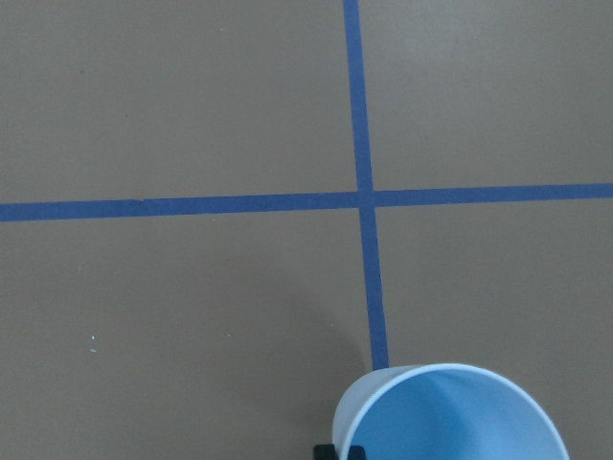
In camera coordinates, the point at (396, 159) has a depth of 0.280 meters.
From the viewpoint of this photo, the point at (43, 423) is 0.236 meters away.
The point at (151, 327) appears at a camera distance of 0.249 meters.
The point at (329, 143) sits 0.276 meters from the camera.
In this image, the depth of the point at (77, 348) is roughly 0.243 meters.
The camera sees the point at (253, 206) at a depth of 0.265 meters.
The segment joining the point at (329, 143) and the point at (204, 102) has a length of 0.080 meters.
